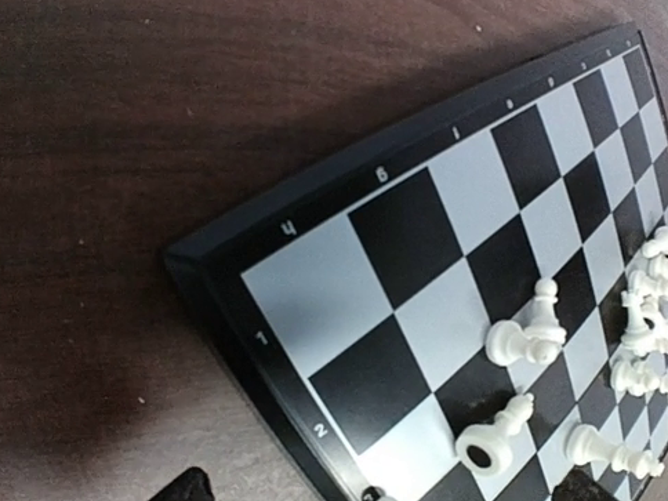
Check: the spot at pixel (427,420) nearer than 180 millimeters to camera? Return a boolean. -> true
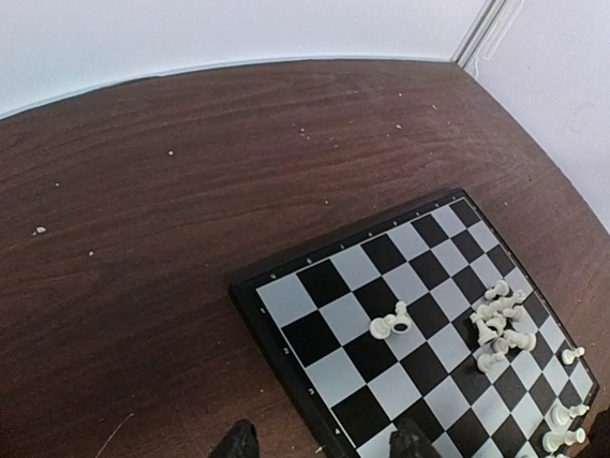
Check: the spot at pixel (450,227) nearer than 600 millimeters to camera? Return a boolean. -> true
